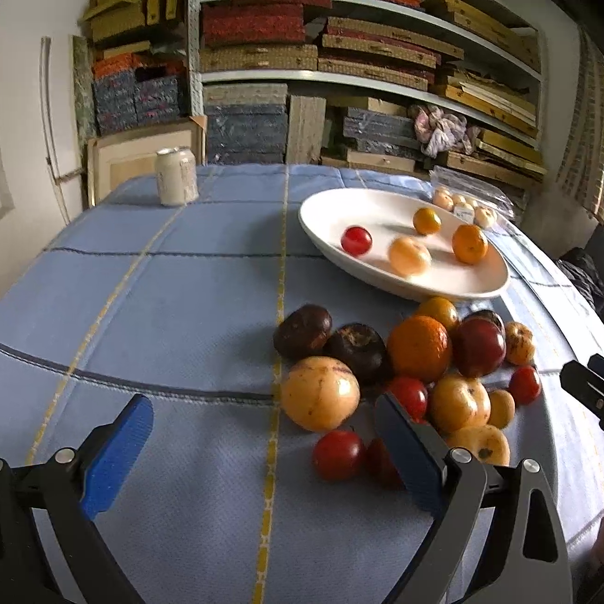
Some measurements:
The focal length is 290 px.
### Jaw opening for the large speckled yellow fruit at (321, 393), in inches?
1.7 in

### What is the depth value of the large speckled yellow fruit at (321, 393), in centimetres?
14.1 cm

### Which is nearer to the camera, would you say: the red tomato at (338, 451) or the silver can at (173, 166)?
the red tomato

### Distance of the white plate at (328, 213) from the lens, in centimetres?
34.4 cm

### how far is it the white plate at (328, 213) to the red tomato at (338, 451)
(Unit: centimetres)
29.8 cm

